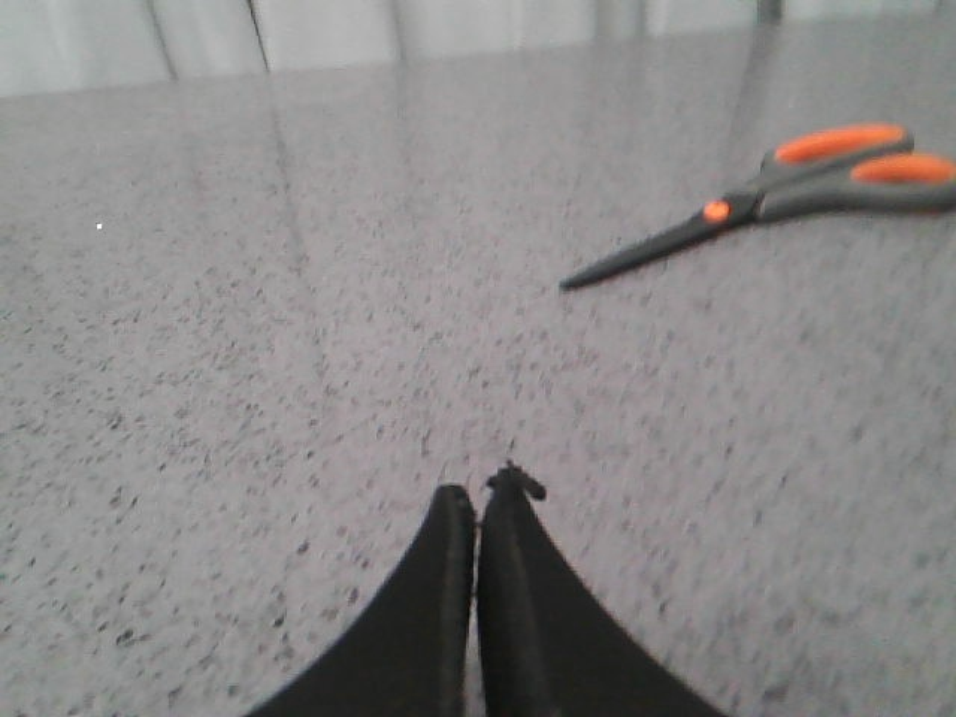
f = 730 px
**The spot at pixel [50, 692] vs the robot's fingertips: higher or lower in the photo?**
Lower.

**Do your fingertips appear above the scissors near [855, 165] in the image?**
No.

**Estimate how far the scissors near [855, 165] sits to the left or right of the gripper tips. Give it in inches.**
6.8 in right.

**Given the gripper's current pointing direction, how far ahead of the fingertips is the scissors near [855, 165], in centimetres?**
23.8 cm.

